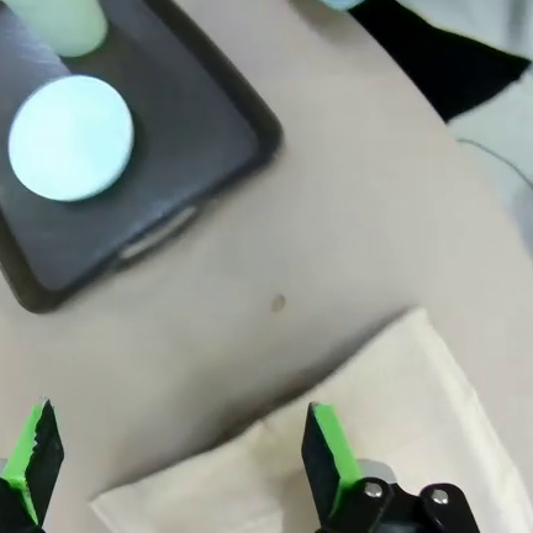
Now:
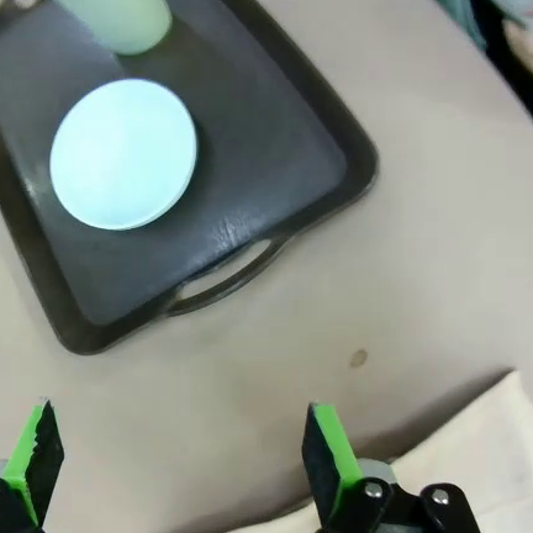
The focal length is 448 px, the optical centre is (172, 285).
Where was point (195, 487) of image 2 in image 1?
[144, 430]
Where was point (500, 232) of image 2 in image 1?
[396, 190]
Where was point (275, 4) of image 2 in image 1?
[199, 11]
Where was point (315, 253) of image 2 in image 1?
[234, 215]
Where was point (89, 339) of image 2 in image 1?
[45, 300]
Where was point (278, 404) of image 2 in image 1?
[210, 346]
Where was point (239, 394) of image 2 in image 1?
[176, 339]
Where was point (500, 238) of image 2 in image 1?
[396, 195]
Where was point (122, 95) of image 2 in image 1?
[68, 91]
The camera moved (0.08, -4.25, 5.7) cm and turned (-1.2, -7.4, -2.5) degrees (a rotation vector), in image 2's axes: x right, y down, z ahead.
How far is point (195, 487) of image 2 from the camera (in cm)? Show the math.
Match in image 1: (144, 430)
Lens distortion: too large to triangulate
Depth ≈ 34.5 cm
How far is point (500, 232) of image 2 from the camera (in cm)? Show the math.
Match in image 1: (396, 190)
Lens distortion: too large to triangulate
Depth ≈ 27.4 cm
